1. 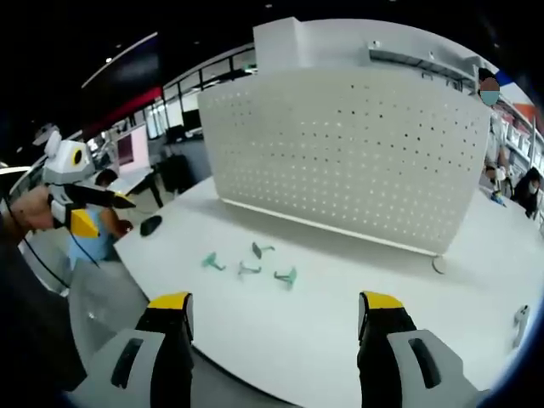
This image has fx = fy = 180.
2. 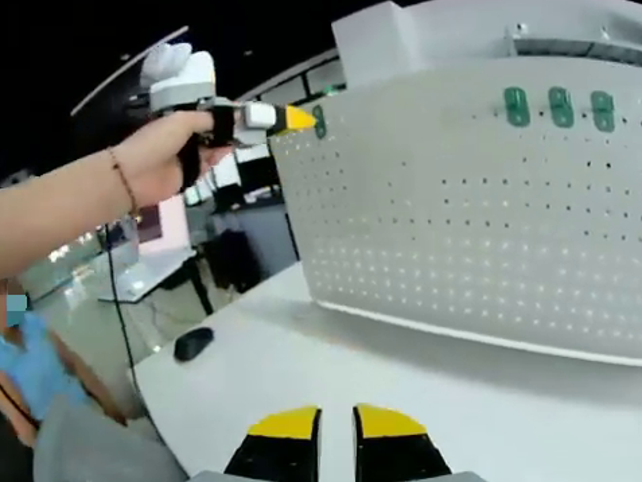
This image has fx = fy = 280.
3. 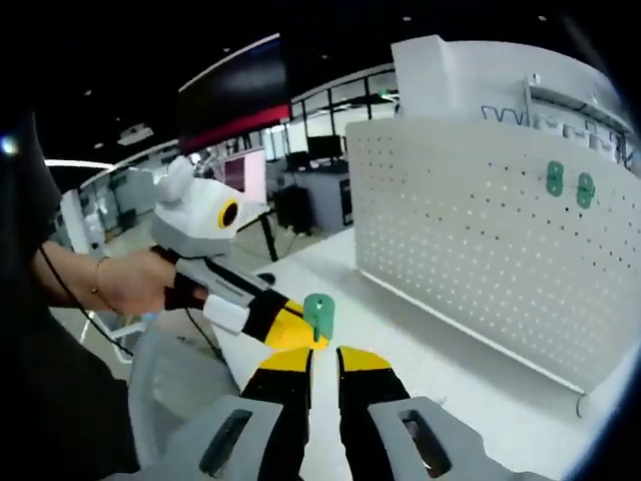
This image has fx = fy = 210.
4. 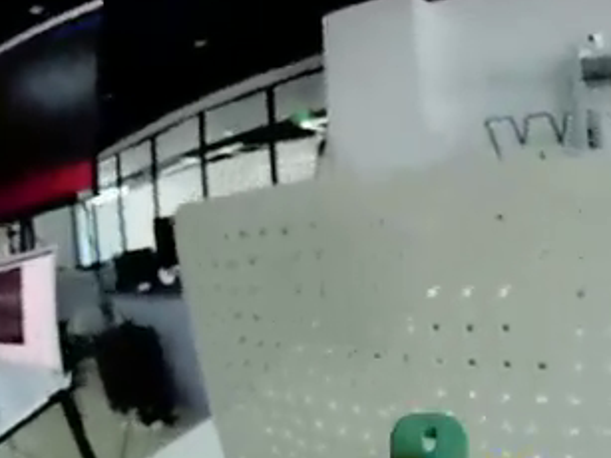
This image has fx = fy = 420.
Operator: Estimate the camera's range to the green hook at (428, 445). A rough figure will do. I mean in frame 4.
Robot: I'd estimate 0.11m.
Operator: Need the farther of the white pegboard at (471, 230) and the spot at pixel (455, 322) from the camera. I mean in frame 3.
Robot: I think the spot at pixel (455, 322).
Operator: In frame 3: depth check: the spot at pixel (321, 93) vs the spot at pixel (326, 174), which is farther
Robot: The spot at pixel (321, 93) is the farther one.
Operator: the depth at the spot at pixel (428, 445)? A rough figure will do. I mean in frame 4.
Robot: Depth: 0.11m.
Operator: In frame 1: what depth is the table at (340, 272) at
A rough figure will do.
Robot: The depth is 0.33m.
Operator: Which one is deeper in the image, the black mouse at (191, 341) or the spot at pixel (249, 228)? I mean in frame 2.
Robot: The spot at pixel (249, 228), it's more distant.
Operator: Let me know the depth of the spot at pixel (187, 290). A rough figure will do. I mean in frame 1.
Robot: Around 0.32m.
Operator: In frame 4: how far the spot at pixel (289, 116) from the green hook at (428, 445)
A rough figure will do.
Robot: It's about 4.11m.
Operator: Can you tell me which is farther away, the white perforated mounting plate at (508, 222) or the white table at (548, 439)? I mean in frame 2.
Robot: That would be the white perforated mounting plate.
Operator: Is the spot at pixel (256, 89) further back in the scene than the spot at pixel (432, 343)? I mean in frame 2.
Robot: Yes
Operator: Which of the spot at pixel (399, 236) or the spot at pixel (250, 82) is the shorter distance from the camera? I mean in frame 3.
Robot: The spot at pixel (399, 236), I think.
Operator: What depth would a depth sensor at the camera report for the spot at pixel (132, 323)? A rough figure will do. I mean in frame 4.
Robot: 2.64m from the camera.
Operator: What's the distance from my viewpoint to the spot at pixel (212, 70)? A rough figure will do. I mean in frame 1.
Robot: 3.16m, roughly.
